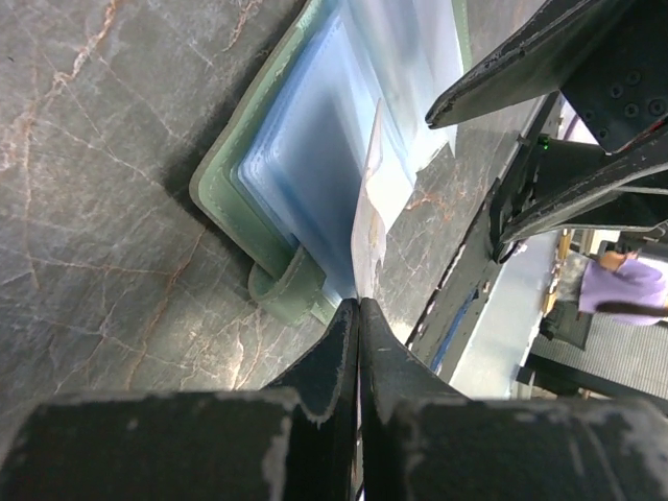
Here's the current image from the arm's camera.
Tell me which of pixel (480, 304) and pixel (543, 360) is more distant from the lens. -> Pixel (543, 360).
From the camera, how far is pixel (392, 185)? -> About 18.7 centimeters.
What is the distance between the camera and pixel (583, 360)? -> About 381.4 centimeters.
Which has the larger distance to the camera, pixel (383, 189) or pixel (448, 98)? -> Pixel (383, 189).
Pixel (246, 185) is how far from pixel (383, 189)? -> About 7.3 centimeters.
How far away does pixel (246, 185) sit from the point where this was shot? -> About 11.9 centimeters.
